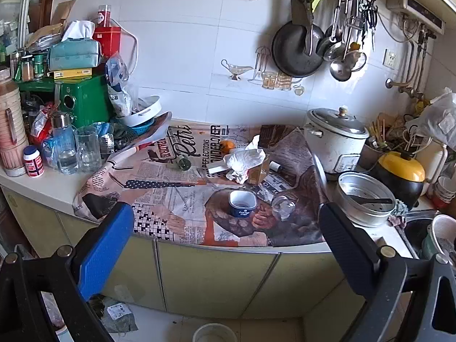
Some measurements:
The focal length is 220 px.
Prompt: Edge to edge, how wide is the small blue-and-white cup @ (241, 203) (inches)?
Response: ~2.8 in

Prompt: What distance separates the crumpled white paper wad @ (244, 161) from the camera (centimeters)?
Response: ~67.5 cm

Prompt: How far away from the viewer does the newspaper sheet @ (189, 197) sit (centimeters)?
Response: ~59.4 cm

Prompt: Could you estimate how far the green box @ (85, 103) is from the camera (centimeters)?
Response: ~64.2 cm

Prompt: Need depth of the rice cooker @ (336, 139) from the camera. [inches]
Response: ~26.8 in

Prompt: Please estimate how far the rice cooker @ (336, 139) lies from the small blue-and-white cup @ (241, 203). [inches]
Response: ~15.1 in

